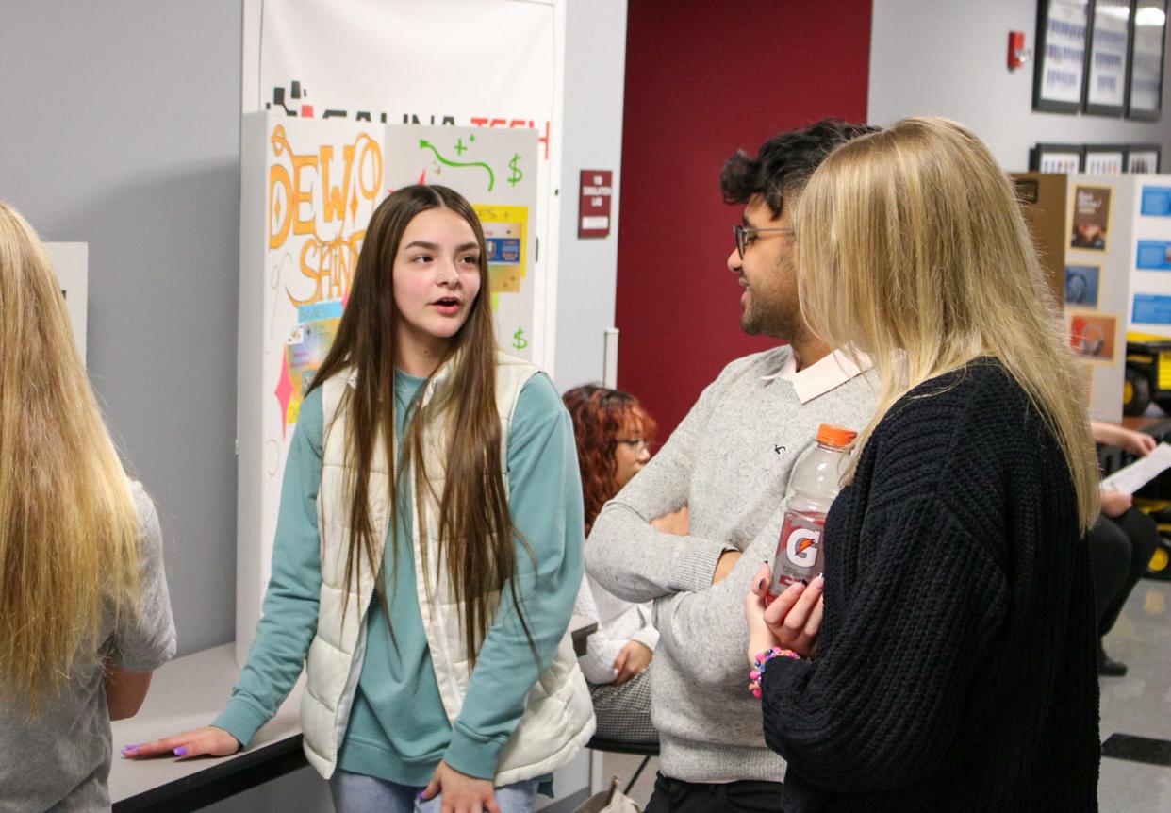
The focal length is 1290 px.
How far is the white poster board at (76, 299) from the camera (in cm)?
240.4
